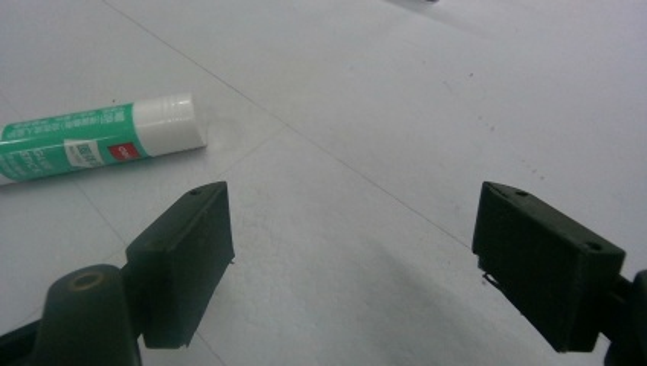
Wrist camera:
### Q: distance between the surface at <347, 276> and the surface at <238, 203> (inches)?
My estimate is 2.3 in.

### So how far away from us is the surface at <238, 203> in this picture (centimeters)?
Somewhere near 14.9 cm.

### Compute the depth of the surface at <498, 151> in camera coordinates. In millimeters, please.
I'd say 169 mm.

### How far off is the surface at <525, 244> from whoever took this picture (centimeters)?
That's 7.7 cm.

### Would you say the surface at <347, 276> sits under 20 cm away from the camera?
yes

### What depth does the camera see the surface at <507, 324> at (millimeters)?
Estimated at 122 mm.

